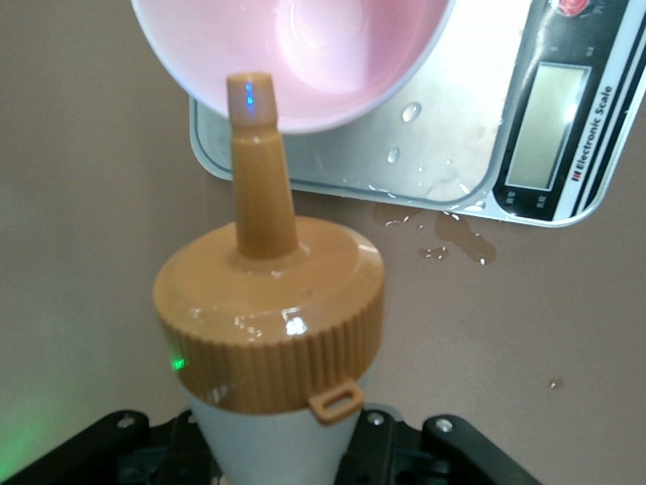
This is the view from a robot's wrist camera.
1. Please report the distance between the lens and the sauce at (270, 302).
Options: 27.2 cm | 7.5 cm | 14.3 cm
7.5 cm
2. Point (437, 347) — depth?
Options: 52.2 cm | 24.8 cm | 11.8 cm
24.8 cm
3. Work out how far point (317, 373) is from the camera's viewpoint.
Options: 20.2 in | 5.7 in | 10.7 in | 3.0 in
3.0 in
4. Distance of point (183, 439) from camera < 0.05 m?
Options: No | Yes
No
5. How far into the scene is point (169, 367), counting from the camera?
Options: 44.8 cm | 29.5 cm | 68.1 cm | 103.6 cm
29.5 cm
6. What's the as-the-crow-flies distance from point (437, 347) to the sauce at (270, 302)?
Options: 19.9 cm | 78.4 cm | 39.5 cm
19.9 cm
